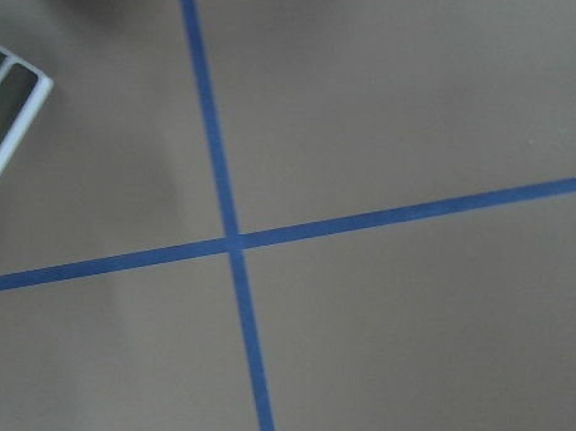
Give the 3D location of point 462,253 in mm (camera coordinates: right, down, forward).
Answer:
(117, 26, 393)

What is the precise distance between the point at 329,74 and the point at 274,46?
4.1 cm

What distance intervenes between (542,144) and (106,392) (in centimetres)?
33.6

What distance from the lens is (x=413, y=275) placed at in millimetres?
391

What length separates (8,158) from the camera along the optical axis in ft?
1.255

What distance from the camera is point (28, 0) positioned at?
0.389m

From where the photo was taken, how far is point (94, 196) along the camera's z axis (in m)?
0.386

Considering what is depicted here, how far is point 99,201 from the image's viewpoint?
38.6cm

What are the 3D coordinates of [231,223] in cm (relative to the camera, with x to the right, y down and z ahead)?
(-3.8, 0.5, 38.8)

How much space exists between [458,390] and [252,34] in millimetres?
275

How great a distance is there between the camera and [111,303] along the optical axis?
383 millimetres

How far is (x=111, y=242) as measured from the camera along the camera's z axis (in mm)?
385

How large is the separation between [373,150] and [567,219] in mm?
139

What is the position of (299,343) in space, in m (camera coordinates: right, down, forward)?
(0.008, 0.086, 0.387)

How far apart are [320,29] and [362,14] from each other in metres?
0.030

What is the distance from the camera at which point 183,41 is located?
392 millimetres

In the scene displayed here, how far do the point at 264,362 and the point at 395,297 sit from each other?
0.098m

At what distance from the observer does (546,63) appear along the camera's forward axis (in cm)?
40.1
